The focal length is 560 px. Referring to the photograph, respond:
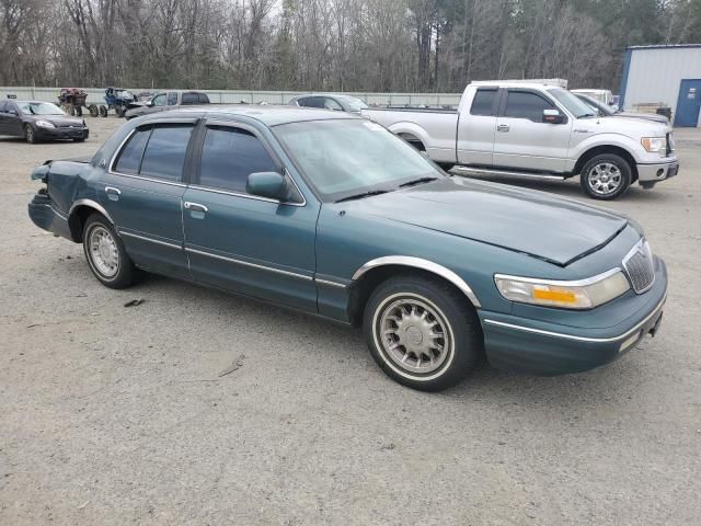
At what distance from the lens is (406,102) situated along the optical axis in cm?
4559

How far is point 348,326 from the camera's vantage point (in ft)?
12.3

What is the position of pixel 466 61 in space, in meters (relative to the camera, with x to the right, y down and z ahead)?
(12.69, -22.07, 61.88)

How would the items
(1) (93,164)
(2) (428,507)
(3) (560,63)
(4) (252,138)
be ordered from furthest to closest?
(3) (560,63) → (1) (93,164) → (4) (252,138) → (2) (428,507)

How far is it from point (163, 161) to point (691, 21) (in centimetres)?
6675

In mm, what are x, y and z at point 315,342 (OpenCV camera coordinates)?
(-252, 581, 4121)

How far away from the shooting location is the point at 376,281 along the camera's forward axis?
3.52 meters

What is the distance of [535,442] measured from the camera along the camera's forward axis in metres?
2.95

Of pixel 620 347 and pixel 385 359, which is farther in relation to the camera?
pixel 385 359

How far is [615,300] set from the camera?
9.90ft

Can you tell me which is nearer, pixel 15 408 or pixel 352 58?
pixel 15 408

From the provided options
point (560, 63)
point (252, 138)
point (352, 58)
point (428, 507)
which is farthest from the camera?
point (560, 63)

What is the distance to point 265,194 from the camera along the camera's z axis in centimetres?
364

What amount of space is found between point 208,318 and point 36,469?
192 centimetres

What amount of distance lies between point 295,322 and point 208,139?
155 centimetres

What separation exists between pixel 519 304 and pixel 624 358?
4.54 ft

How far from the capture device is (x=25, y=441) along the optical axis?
9.73 feet

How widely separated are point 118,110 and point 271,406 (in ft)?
107

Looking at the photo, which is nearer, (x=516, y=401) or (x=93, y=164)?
(x=516, y=401)

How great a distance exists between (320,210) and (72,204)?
2855 mm

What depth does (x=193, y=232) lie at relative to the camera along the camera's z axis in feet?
13.9

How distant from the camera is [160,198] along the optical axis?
441 centimetres

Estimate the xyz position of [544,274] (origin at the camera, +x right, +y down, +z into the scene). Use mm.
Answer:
(998, 59, 2893)
